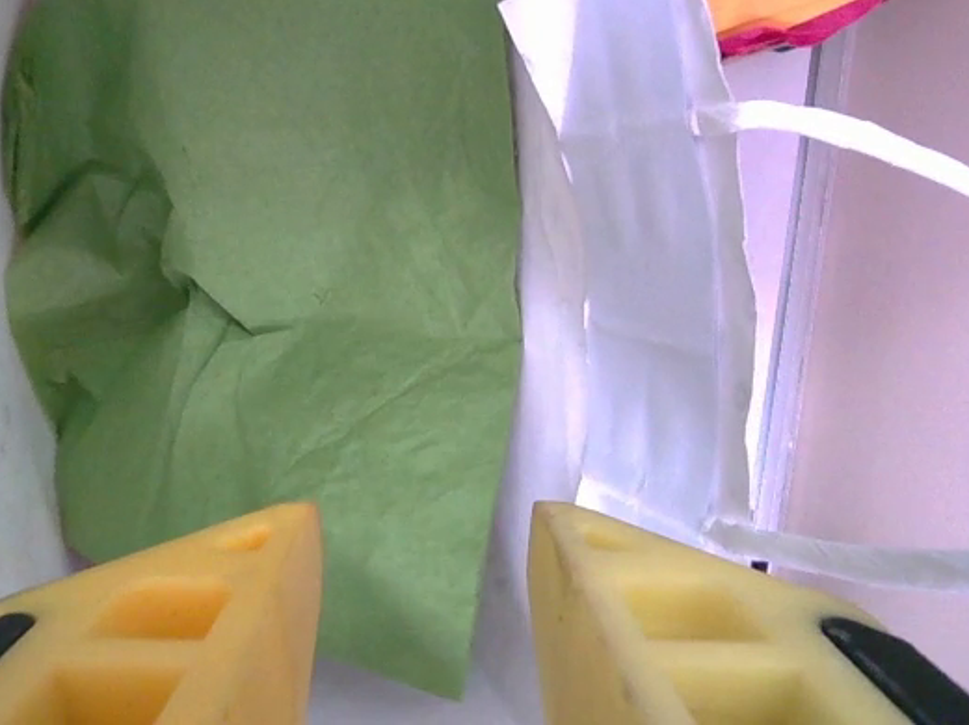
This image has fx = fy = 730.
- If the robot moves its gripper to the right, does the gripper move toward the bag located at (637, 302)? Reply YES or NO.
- YES
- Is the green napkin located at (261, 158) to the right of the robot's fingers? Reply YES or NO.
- NO
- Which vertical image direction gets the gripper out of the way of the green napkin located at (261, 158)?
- down
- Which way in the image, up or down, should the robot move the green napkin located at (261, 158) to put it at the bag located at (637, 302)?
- down
